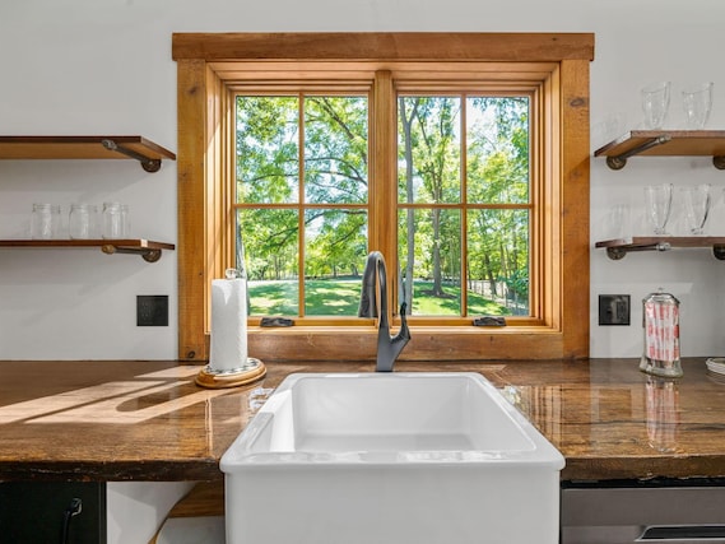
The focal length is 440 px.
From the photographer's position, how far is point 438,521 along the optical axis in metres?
0.74

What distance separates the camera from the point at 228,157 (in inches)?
68.8

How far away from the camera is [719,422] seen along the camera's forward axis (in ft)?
3.10

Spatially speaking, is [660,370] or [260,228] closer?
[660,370]

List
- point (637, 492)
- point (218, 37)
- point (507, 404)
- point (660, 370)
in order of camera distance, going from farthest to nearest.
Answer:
point (218, 37)
point (660, 370)
point (507, 404)
point (637, 492)

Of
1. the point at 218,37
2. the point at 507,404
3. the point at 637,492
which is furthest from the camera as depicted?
the point at 218,37

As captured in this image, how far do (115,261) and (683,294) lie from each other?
2.03 meters

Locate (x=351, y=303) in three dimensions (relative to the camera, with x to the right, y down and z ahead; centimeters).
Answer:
(-4, 13, 176)

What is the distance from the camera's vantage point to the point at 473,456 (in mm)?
753

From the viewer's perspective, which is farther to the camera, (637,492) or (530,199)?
(530,199)

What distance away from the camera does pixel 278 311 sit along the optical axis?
5.78 ft

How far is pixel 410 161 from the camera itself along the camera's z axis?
5.66ft

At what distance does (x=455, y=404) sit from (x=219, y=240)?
1.06 meters

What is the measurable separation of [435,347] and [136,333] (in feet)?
3.50

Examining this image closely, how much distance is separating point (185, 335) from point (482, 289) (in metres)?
1.12

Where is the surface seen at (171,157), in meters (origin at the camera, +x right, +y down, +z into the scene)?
(-0.66, -0.40, 1.55)

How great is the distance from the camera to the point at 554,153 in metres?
1.59

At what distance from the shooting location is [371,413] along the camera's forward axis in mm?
1308

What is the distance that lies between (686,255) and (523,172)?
646 millimetres

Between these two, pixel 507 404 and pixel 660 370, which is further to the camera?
pixel 660 370

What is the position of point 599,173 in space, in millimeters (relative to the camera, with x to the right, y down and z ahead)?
(843, -349, 1540)

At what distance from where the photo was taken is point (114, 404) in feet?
3.73

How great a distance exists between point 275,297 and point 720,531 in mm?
1447
